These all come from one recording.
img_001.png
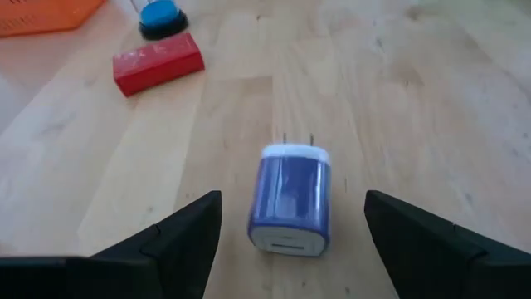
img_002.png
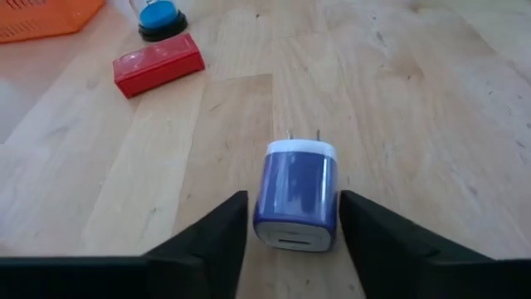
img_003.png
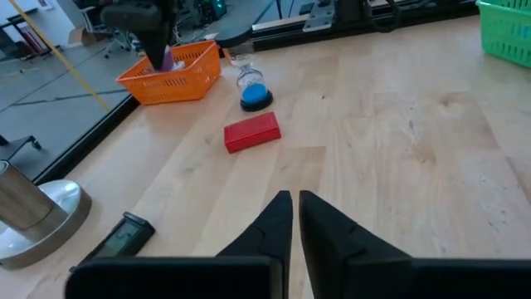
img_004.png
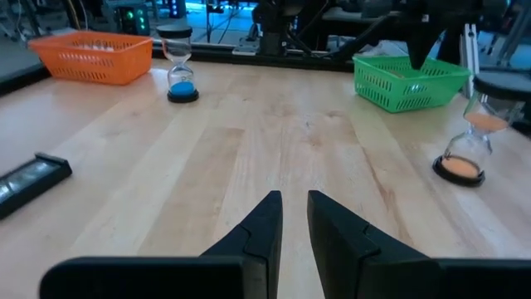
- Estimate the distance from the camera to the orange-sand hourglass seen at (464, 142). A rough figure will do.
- Roughly 257 mm
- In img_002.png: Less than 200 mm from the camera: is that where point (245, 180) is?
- Yes
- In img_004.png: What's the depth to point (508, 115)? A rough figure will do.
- Roughly 224 mm
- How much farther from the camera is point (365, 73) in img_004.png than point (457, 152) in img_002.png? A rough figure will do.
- 295 mm
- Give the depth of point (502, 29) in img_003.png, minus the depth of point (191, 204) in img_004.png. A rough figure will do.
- 58 mm
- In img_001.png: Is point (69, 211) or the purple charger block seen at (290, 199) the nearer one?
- The purple charger block seen at (290, 199)
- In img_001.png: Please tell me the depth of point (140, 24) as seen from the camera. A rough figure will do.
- Roughly 243 mm
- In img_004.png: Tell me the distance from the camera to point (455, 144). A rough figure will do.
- Roughly 264 mm
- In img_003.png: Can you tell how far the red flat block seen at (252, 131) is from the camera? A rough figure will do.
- Roughly 295 mm
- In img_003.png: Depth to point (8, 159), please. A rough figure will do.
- Roughly 2208 mm
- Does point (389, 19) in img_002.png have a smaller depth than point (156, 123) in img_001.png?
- No
